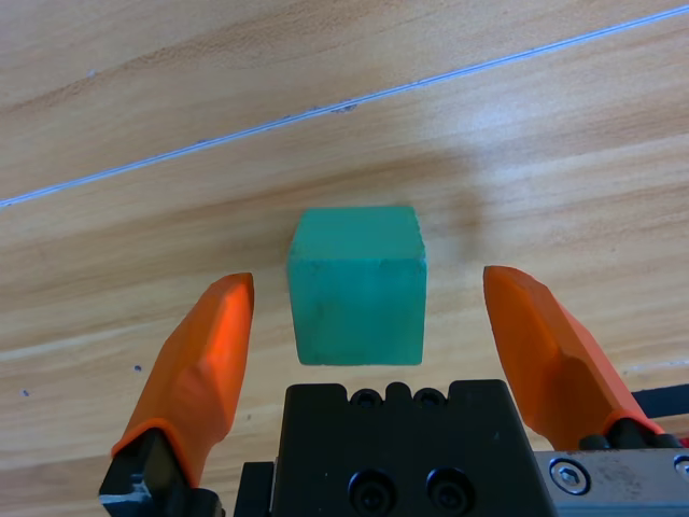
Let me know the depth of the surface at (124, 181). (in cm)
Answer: 15.6 cm
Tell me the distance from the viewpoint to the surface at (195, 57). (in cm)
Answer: 13.4 cm
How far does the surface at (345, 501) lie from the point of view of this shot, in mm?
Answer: 61 mm
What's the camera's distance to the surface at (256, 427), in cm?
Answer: 21.7 cm
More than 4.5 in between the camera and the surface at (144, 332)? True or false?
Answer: True
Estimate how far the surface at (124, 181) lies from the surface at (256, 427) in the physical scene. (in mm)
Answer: 135 mm
